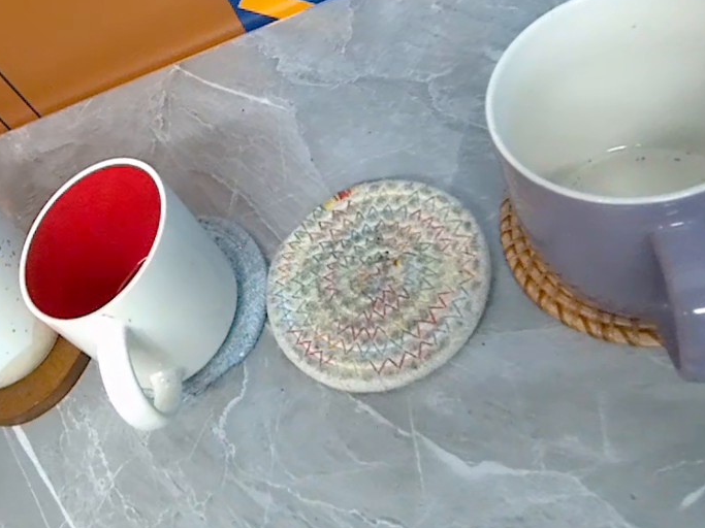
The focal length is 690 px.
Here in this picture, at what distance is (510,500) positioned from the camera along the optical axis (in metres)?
0.296

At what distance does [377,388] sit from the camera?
12.78 inches

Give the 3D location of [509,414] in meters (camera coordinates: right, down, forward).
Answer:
(0.056, 0.054, 0.311)

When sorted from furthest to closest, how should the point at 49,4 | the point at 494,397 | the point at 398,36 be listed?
the point at 49,4 → the point at 398,36 → the point at 494,397

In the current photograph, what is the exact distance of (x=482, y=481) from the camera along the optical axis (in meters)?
0.302

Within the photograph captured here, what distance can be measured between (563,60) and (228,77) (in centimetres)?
24.8

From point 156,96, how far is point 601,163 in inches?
11.80

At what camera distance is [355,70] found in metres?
0.430

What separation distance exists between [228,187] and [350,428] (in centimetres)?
16.1

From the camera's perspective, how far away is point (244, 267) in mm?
379

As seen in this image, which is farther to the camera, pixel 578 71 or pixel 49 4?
pixel 49 4

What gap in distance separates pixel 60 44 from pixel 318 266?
30.1cm

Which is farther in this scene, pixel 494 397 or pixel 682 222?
pixel 494 397

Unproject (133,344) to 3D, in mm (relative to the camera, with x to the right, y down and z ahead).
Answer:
(-99, 34, 304)

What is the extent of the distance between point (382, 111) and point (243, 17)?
16.6cm

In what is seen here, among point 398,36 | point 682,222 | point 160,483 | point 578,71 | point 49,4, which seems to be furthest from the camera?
point 49,4

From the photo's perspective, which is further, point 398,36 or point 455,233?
point 398,36

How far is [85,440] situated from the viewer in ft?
1.195

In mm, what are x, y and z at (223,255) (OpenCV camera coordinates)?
(-69, -5, 360)

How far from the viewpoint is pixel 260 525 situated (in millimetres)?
317

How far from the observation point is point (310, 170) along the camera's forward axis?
15.98 inches

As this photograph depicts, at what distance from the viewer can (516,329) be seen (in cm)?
32.7

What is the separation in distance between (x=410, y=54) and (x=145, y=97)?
0.642ft
